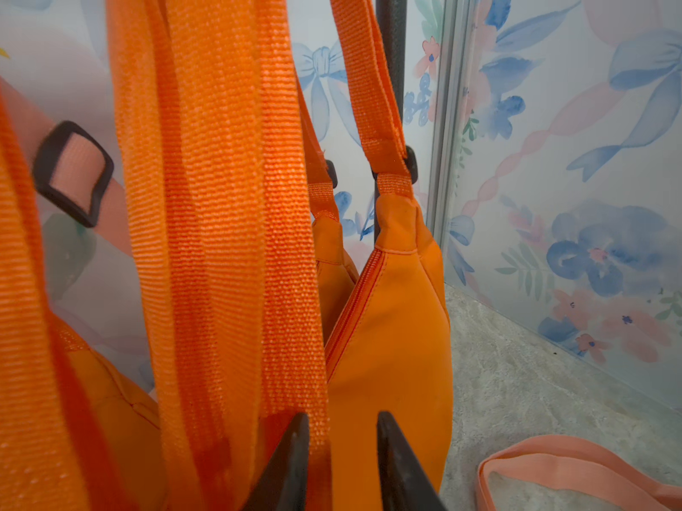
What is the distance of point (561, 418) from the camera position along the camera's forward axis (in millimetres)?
370

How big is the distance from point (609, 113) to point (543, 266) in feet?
0.749

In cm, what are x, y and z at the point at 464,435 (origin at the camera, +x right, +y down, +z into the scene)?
(15.9, 21.7, 36.2)

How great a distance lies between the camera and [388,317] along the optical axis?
0.205m

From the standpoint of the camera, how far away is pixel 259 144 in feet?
0.242

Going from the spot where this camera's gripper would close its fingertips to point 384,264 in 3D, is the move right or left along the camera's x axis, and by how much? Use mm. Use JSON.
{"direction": "right", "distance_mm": 26}

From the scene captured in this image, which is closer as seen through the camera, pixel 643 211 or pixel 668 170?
pixel 668 170

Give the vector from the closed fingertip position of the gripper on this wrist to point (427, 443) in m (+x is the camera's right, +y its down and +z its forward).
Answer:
(0.074, 0.100, 0.150)

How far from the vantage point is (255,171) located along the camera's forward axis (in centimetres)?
7.3

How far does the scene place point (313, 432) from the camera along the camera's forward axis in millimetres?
80

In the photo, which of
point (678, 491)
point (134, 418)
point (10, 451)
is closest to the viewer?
point (10, 451)

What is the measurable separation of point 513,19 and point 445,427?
1.684 ft

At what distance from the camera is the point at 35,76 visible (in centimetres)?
24.3

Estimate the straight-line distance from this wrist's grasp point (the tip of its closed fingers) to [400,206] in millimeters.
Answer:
111

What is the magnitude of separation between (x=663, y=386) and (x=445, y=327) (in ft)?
1.423

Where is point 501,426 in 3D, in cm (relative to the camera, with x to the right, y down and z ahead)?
(20.9, 20.9, 36.6)

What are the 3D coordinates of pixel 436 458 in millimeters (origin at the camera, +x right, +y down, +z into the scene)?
(87, 174, 258)

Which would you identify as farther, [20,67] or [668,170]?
[668,170]

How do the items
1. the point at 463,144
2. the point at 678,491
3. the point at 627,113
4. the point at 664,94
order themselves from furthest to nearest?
the point at 463,144, the point at 627,113, the point at 664,94, the point at 678,491

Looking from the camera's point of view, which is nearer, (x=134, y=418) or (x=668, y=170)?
(x=134, y=418)

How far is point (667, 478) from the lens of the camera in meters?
0.312

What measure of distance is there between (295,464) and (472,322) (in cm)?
51.2

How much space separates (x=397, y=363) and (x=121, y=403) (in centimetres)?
18.4

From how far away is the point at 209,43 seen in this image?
71 mm

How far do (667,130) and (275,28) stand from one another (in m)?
0.478

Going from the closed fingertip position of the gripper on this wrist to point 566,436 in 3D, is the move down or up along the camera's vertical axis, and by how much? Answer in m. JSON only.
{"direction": "down", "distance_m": 0.142}

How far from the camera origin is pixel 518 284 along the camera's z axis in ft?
1.786
